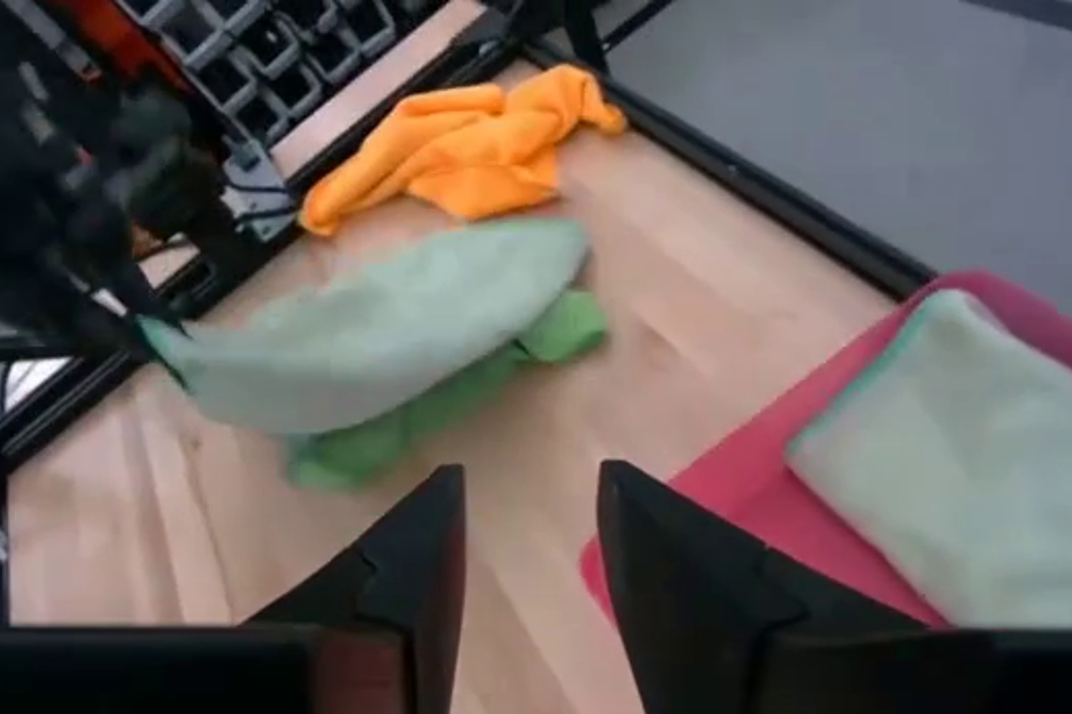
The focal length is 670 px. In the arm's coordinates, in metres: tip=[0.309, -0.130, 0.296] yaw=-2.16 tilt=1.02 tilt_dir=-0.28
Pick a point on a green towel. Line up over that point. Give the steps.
Green towel: pixel (341, 457)
Going straight down, the gripper lands at: (753, 711)
Offset right in the image ≈ -0.260 m
Offset up in the image ≈ 0.191 m
Image right, in the arm's axes = (cos(yaw), sin(yaw)) = (cos(-2.16), sin(-2.16)) = (-0.556, -0.831)
Image up, in the arm's axes = (-sin(yaw), cos(yaw)) = (0.831, -0.556)
Move = offset right × image right + offset up × image up = -0.260 × (-0.556, -0.831) + 0.191 × (0.831, -0.556) = (0.303, 0.110) m
New position = tip + move = (0.309, -0.130) + (0.303, 0.110) = (0.612, -0.020) m
Distance to move = √(0.303² + 0.110²) = 0.322 m
Lined up already (within 0.02 m)? 0.322 ≥ 0.02, so no
